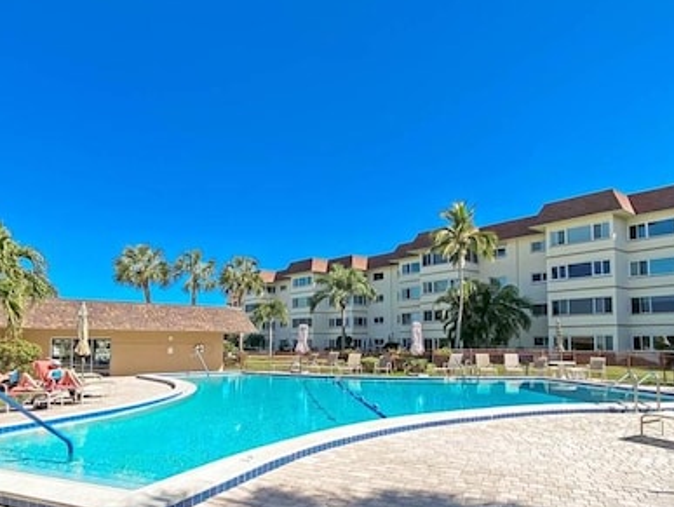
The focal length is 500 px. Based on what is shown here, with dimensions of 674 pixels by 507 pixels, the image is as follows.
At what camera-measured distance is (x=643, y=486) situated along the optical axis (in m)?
5.60

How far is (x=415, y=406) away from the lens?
15.3 m

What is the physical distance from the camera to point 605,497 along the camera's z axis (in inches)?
205

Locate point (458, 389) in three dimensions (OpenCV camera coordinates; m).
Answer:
(4.92, 5.59, 19.93)

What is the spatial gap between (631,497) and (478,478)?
1609 millimetres

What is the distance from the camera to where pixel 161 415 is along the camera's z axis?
43.6 feet

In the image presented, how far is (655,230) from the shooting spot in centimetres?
3269

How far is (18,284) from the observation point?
13.5 m

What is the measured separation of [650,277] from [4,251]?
34668mm

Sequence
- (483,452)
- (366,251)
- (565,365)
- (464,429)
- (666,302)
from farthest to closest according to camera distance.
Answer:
(366,251)
(666,302)
(565,365)
(464,429)
(483,452)

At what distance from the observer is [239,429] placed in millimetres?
11468

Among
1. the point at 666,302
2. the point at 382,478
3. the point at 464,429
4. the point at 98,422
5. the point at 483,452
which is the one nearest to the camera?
the point at 382,478

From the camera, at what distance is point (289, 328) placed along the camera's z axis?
192ft

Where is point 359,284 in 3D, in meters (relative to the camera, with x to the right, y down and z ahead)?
(2.06, 3.18, 46.96)

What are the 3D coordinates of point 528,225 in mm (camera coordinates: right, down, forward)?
(14695, -1890, 39557)

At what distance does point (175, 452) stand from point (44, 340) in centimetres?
1872

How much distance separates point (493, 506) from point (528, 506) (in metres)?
0.35

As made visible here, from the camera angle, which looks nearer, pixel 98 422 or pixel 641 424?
pixel 641 424

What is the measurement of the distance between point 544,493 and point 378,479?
6.05 feet

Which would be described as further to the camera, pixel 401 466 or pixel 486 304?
pixel 486 304

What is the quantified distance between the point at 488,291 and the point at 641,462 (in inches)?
1237

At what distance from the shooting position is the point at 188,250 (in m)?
49.3

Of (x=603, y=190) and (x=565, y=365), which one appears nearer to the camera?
(x=565, y=365)
